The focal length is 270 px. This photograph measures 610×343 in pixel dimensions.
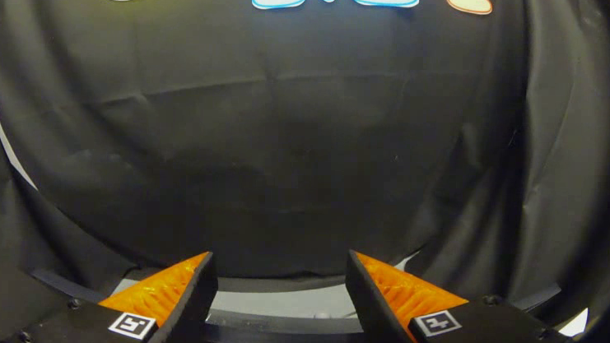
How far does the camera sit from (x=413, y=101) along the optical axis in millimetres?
617

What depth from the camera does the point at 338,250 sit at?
2.977 ft

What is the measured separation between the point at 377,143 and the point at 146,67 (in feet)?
1.993

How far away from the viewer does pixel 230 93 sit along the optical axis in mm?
565

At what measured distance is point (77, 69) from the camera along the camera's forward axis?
458mm

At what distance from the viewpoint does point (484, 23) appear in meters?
0.501

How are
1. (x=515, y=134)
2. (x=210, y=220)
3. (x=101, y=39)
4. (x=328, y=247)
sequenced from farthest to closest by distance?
(x=328, y=247) → (x=210, y=220) → (x=515, y=134) → (x=101, y=39)

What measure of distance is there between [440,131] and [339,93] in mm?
325

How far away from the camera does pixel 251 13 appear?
1.532ft

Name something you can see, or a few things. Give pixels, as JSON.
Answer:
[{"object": "washing machine", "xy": [278, 340]}]

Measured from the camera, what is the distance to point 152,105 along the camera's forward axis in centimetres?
55.8

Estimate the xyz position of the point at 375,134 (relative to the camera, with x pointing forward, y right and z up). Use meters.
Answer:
(0.656, 0.179, 0.104)

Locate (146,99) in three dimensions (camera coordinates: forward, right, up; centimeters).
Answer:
(54.7, -38.1, 19.6)

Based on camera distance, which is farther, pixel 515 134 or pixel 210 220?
pixel 210 220

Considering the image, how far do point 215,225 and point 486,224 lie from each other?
90.8cm

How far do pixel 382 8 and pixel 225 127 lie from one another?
48.5cm

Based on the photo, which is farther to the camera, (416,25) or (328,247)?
(328,247)

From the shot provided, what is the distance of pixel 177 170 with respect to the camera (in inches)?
26.43
